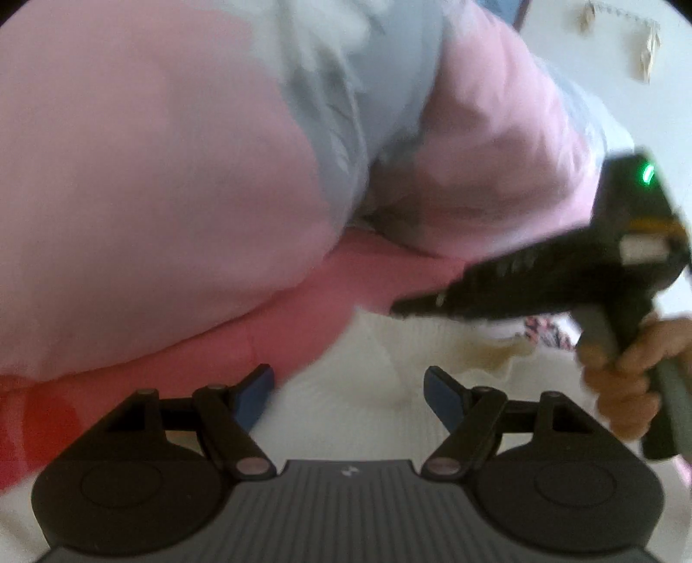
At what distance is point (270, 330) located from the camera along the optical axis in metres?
0.18

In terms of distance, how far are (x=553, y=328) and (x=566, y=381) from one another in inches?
4.24

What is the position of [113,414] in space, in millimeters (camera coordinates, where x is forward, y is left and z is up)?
(70, 67, -34)

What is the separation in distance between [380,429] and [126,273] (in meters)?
0.13

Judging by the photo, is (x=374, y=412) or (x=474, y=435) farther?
(x=374, y=412)

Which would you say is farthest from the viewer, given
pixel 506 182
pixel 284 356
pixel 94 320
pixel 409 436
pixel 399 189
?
pixel 399 189

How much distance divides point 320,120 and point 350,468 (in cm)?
13.6

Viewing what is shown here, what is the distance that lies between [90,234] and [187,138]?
4.8 centimetres

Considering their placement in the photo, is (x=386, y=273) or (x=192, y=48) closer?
(x=192, y=48)

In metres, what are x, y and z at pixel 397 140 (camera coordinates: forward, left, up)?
(0.187, -0.032, 0.099)

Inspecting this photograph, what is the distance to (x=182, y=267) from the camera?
0.389 ft

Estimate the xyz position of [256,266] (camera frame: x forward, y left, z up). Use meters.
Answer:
(0.154, 0.045, 0.015)

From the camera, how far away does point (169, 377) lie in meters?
0.14

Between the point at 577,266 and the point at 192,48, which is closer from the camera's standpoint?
the point at 192,48

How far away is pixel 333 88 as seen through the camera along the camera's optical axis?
12.4cm

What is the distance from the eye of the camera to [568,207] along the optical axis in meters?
0.23

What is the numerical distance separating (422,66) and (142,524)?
21.2cm

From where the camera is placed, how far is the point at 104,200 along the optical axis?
0.08m

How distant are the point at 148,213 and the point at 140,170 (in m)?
0.02

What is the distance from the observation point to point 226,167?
11.1cm

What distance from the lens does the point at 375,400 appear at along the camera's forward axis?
0.496ft

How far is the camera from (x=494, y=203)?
0.22 m

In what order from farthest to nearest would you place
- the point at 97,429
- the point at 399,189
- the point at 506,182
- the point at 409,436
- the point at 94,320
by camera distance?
the point at 399,189, the point at 506,182, the point at 409,436, the point at 94,320, the point at 97,429
